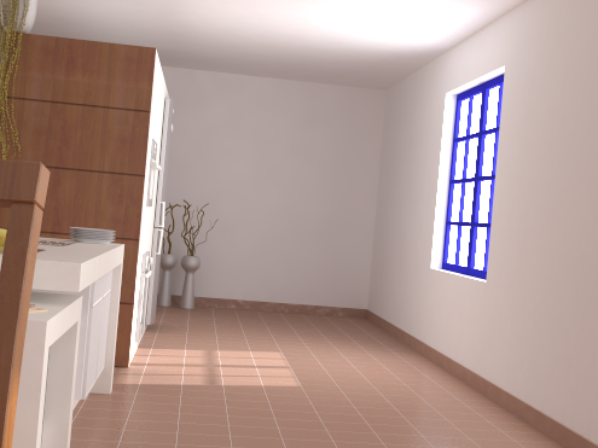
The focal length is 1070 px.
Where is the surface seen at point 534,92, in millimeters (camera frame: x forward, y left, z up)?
(6272, -1397, 782)

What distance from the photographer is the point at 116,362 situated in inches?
266

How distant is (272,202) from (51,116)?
5.03 meters

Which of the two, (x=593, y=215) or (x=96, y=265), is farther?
(x=593, y=215)

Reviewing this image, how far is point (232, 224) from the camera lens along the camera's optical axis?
11.5 m

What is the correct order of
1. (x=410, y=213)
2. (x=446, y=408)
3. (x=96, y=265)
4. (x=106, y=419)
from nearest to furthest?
(x=96, y=265) → (x=106, y=419) → (x=446, y=408) → (x=410, y=213)

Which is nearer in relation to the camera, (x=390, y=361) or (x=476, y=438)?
(x=476, y=438)

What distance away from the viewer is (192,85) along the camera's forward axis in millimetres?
11469

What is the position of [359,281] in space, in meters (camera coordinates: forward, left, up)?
(11.66, -0.66, -0.63)

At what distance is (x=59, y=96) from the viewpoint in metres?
6.70

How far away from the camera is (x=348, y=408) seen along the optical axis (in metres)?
5.88

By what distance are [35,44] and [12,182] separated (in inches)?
217

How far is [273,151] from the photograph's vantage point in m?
11.6

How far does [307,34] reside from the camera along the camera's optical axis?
8.62 metres

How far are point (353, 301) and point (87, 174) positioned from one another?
17.7 ft

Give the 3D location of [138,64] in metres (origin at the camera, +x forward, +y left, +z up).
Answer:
(6.75, 0.99, 0.99)

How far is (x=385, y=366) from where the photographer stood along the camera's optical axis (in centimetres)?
778

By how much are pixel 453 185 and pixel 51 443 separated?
5105mm

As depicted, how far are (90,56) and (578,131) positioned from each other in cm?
305

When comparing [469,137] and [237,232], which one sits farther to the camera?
[237,232]

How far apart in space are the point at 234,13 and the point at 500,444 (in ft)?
13.7

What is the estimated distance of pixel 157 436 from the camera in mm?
4810

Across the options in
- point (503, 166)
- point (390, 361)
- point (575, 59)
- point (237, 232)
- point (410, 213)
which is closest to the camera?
point (575, 59)
